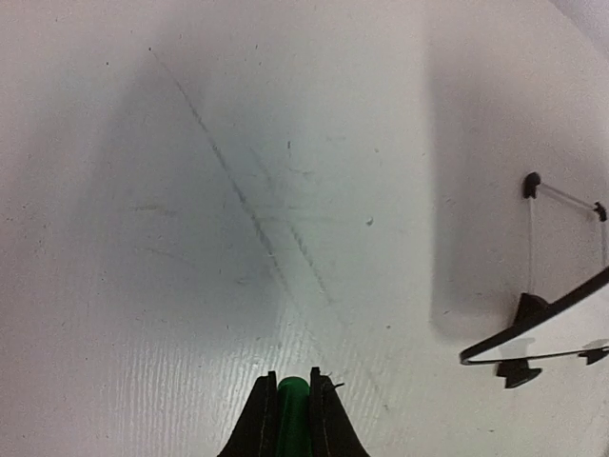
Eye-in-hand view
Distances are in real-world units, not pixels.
Euclidean the spot at pixel column 197, row 411–the spot at pixel column 458, row 94 - 276 mm
Euclidean the spot at pixel column 383, row 374–the spot at pixel column 331, row 327 - 50 mm
Euclidean the spot at pixel column 389, row 217–the spot at pixel column 197, row 264 - 113 mm
depth to the spot at pixel column 389, row 217 - 189 mm
farther from camera (the spot at pixel column 383, row 374 vs the spot at pixel column 498, row 17) - the spot at pixel column 498, row 17
sensor-to-spot at pixel column 197, row 264 distance - 162 mm
extra camera distance the spot at pixel column 458, row 94 compared to the spot at pixel column 197, row 411 - 56 mm
the spot at pixel column 331, row 327 depth from viewpoint - 177 mm
